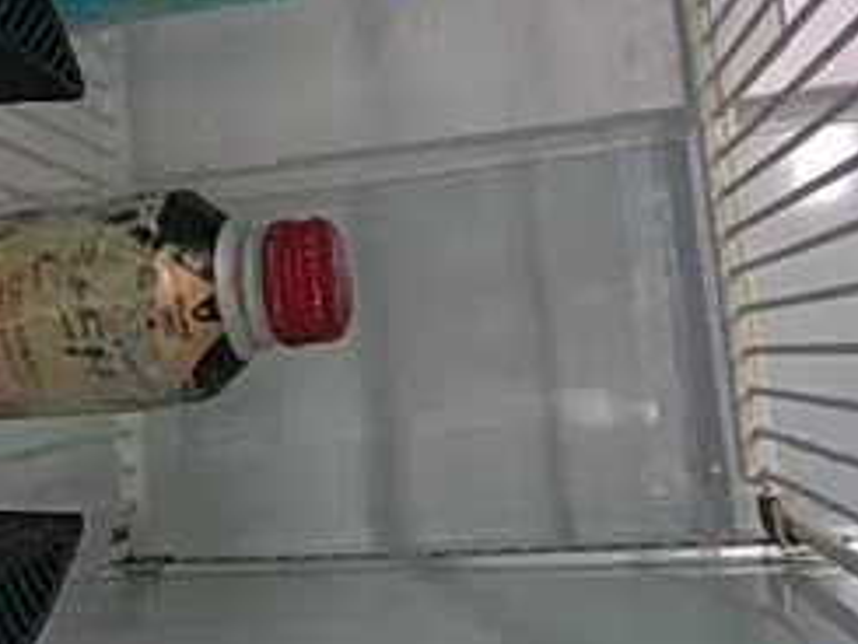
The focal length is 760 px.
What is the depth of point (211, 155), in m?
0.38
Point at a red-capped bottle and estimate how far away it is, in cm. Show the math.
Location: (85, 309)
Endpoints: (106, 203), (137, 407)
Span in the image = √((137 − 106)² + (407 − 203)²) = 206 px
Actual span ≈ 5.9 cm
Depth = focal length × actual span / span in the image = 760 × 5.9 / 206 = 21.8 cm
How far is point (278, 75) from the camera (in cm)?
37.3
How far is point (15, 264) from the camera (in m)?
0.21
